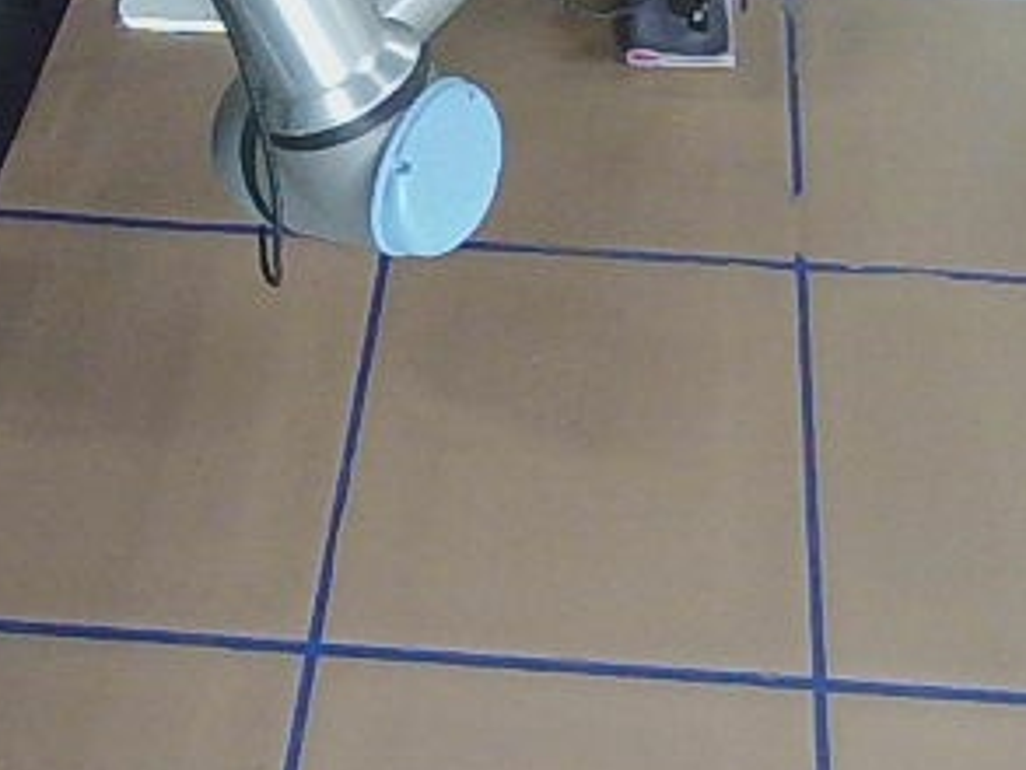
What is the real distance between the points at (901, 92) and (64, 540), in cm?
92.4
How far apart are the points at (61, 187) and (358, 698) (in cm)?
60.9
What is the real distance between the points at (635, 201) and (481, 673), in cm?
49.0
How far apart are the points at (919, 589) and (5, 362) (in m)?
0.823
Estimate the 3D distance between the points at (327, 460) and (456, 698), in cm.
23.8
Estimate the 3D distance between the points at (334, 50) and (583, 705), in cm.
53.6
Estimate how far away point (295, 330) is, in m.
1.193
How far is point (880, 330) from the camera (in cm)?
119.3
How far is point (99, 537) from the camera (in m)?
1.074
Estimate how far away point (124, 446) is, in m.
1.124
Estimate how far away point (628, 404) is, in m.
1.148
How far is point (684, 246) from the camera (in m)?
1.248
